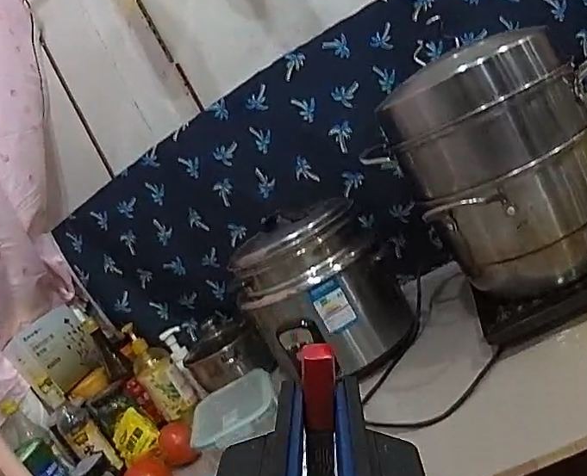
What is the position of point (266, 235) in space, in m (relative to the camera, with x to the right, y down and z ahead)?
(-0.042, -0.004, 0.849)

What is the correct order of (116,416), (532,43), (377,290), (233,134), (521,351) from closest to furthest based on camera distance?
(532,43), (521,351), (377,290), (116,416), (233,134)

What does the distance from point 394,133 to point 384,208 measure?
0.36m

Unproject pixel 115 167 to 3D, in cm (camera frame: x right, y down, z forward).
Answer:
(-42.9, -17.3, 123.8)

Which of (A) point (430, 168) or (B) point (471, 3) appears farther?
(B) point (471, 3)

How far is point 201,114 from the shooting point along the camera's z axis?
104.3 cm

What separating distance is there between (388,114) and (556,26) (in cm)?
46.7

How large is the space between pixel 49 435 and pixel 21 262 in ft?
1.27

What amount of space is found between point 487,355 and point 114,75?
101.4cm

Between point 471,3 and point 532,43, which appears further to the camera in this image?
point 471,3

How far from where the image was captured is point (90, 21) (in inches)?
45.65

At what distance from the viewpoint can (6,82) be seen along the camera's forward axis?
43.35 inches

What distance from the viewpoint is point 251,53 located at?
3.627 feet

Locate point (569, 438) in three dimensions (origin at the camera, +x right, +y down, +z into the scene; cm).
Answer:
(26.6, 19.3, 44.2)

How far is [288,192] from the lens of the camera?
3.456 feet

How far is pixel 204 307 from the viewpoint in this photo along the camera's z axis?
120.7 cm

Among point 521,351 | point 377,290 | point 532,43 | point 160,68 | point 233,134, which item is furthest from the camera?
point 160,68

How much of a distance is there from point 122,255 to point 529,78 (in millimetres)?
940

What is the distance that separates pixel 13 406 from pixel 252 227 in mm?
610

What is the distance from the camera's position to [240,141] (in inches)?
40.99

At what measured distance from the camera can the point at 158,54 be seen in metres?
1.15

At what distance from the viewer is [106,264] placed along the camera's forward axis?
1211 millimetres

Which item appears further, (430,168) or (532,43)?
(430,168)
